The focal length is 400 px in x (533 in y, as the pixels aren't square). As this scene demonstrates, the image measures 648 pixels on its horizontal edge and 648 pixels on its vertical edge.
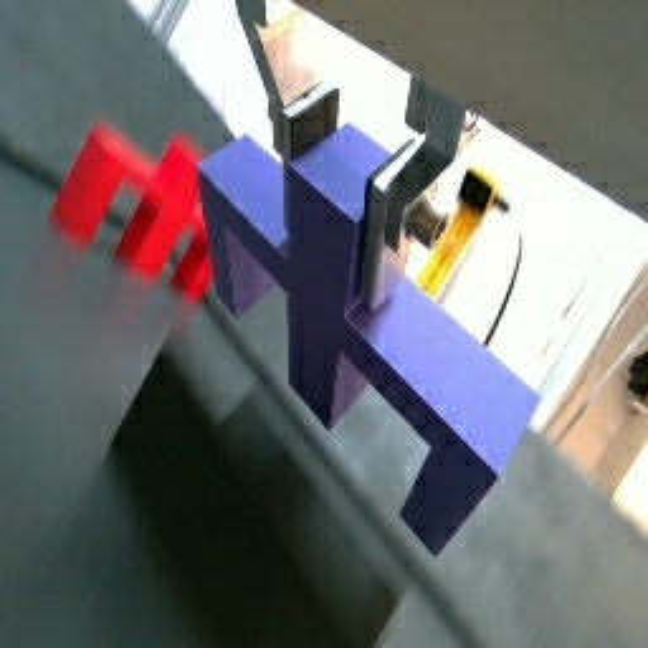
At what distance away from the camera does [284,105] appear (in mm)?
126

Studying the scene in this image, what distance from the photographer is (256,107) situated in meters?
0.725

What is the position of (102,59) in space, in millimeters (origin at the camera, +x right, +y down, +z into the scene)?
(-228, -213, 417)

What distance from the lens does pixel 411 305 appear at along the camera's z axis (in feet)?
0.487

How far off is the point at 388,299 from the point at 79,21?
16.78 inches

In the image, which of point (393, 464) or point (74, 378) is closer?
point (74, 378)

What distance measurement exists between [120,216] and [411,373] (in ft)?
1.320

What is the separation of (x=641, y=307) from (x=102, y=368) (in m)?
4.943

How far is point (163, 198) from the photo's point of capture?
35.3cm

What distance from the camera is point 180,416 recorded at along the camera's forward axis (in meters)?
0.160

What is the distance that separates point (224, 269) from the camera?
20.6 cm

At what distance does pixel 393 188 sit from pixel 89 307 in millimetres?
224

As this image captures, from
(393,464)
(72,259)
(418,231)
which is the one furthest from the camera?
(393,464)

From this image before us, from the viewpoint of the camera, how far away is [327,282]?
140 millimetres

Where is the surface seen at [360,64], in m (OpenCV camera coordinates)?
(0.076, -0.336, 0.672)

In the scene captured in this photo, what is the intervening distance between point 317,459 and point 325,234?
26.9 cm

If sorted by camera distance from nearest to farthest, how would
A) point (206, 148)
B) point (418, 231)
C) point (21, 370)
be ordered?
point (418, 231) < point (21, 370) < point (206, 148)

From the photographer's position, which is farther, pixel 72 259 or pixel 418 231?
pixel 72 259

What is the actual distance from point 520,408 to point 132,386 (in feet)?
0.649

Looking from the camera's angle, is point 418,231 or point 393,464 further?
point 393,464

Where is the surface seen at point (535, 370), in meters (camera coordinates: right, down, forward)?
(0.271, 0.041, 0.488)

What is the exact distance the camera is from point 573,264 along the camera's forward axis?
50.0cm

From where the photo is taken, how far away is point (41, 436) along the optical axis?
0.503 ft
